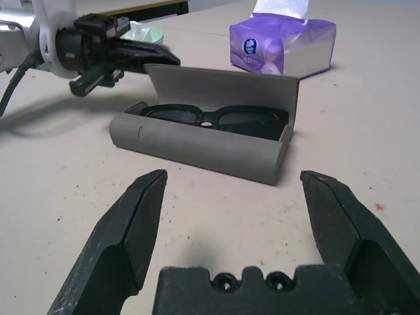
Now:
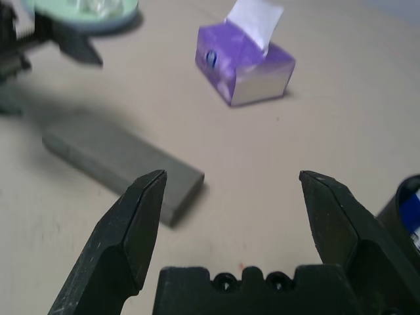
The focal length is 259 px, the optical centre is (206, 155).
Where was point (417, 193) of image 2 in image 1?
out of view
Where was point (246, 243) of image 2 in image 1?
[369, 183]
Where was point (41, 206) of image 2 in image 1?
[122, 188]
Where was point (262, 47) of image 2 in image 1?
[300, 18]
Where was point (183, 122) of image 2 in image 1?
hidden
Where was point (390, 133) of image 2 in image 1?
out of view
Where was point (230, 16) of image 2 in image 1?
[256, 10]
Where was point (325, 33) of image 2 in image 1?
[340, 26]
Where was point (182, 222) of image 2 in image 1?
[284, 177]
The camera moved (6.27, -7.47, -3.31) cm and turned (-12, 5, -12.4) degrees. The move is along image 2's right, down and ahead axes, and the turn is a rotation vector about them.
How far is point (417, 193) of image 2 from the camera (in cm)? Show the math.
Same point in image 1: out of view, so can't triangulate
Estimated depth ≈ 14.4 cm
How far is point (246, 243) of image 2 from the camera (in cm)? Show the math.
Same point in image 1: (369, 183)
Lens distortion: small
With the camera's turn undone = (369, 183) rotated by (12, -5, 12.4) degrees = (334, 159)
Disparity in x = 334 - 246 = 88 px
Pixels from centre = 334 - 206 = 128 px
Depth = (focal length × move right - pixels from centre × move ahead) / disparity = (259 × 6.27 - 128 × (-3.31)) / 88 = (1623.93 - (-423.68)) / 88 = 2047.61 / 88 = 23.3 cm
